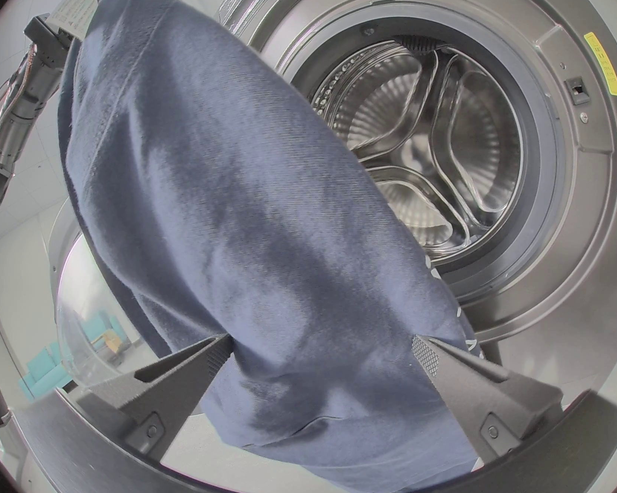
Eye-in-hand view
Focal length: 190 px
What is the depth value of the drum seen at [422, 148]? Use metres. Relative to the camera, the drum seen at [422, 148] sits at a depth of 0.353 metres.
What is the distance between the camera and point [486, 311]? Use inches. In camera coordinates, point [486, 311] has a depth of 6.2 inches.
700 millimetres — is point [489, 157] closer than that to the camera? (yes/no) Yes
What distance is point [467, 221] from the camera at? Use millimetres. The estimated depth of point [467, 221] from the camera is 372 millimetres.
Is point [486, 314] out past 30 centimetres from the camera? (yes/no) No
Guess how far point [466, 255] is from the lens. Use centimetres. Point [466, 255] lies at roughly 20.7 centimetres from the camera.
